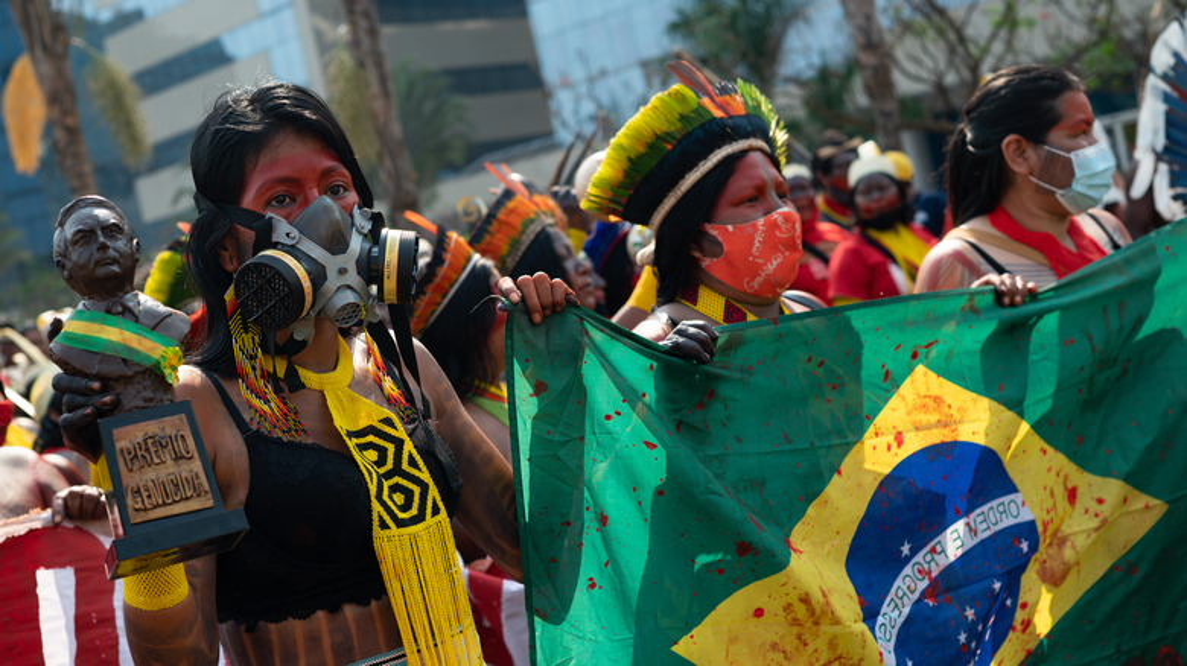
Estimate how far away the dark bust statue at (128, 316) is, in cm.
194.2
